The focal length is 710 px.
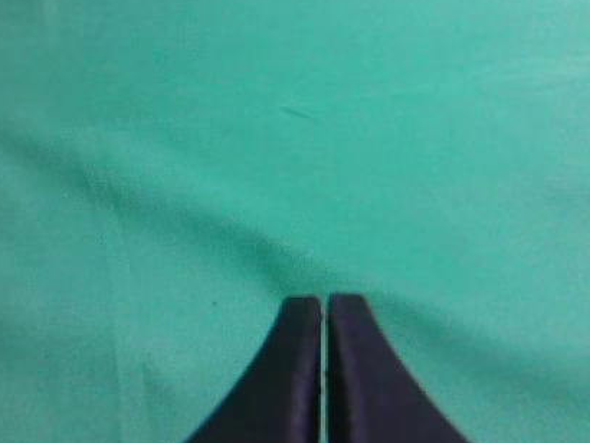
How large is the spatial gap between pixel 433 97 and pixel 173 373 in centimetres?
18.2

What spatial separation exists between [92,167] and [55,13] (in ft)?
0.482

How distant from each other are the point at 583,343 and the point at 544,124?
11.4cm

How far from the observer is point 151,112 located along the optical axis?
0.365 meters

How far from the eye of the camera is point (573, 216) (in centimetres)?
29.3

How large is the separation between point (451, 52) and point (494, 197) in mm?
104

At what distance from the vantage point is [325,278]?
28.6cm

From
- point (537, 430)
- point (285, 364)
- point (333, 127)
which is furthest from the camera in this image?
point (333, 127)

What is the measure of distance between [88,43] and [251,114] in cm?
12.2

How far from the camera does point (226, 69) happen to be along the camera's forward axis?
0.381 meters

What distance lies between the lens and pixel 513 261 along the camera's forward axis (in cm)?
28.2

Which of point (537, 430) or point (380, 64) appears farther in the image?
point (380, 64)

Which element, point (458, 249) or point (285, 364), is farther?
point (458, 249)

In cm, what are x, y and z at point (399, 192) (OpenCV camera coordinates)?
(4.6, -1.3, 31.2)

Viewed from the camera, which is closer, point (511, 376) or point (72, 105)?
point (511, 376)

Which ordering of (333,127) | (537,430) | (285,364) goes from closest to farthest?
(285,364), (537,430), (333,127)

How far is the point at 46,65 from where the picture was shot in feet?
1.311

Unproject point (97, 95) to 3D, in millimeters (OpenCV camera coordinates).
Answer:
(-105, -67, 377)

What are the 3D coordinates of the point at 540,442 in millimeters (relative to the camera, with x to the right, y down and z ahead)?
(81, 72, 239)

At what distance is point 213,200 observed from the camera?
1.044 feet

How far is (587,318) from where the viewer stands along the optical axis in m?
0.263

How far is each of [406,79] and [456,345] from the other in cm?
15.3

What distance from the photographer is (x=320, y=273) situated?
0.943ft
